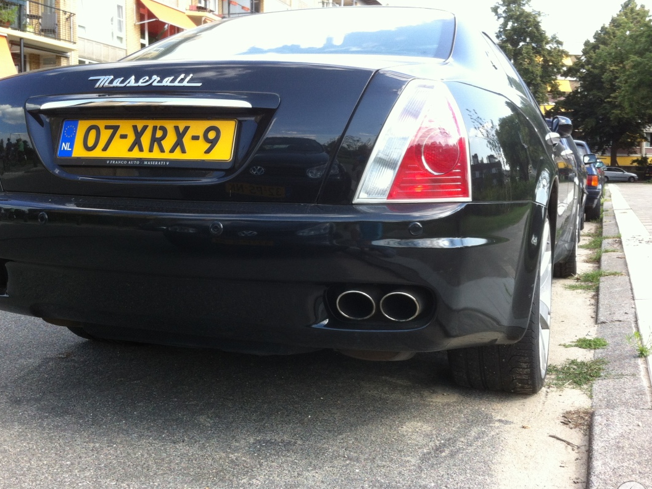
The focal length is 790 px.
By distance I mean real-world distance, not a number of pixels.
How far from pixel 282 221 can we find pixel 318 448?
771 mm

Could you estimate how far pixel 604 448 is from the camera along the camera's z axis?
2338 millimetres

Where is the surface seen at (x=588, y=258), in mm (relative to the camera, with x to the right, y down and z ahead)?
(2325, 125, 7029)

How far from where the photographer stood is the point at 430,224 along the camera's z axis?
6.80 ft

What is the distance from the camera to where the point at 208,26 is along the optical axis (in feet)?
12.0

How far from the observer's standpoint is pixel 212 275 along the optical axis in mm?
2177

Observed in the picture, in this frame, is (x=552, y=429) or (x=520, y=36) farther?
(x=520, y=36)

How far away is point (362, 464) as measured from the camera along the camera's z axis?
7.64 ft

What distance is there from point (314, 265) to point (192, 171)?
1.52ft

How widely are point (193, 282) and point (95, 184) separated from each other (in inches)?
17.4

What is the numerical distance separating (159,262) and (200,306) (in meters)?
0.17

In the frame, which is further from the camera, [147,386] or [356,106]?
[147,386]

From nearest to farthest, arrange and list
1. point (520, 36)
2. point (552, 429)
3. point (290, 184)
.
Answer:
point (290, 184)
point (552, 429)
point (520, 36)

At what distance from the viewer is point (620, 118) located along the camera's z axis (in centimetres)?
5570

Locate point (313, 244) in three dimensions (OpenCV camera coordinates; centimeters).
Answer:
(-3, 0, 208)

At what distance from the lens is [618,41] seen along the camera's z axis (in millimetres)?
45455

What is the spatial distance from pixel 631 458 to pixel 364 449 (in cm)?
77

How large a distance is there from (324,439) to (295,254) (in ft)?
2.38

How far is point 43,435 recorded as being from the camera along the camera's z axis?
2.48 metres

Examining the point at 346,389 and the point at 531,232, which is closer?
the point at 531,232

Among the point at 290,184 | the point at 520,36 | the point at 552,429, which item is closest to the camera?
the point at 290,184

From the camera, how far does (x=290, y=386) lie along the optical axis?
2990 mm

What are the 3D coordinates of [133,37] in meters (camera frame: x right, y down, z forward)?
(-7.41, -7.98, 30.05)
